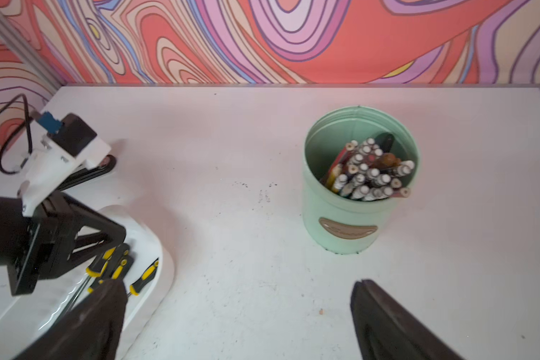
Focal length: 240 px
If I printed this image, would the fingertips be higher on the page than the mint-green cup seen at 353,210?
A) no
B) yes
A)
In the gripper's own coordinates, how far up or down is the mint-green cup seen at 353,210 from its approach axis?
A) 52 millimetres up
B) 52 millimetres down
B)
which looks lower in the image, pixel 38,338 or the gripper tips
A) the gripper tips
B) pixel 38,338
B)
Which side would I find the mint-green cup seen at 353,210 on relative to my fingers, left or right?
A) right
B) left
A)
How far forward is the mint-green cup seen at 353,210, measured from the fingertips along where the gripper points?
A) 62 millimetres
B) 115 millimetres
B)
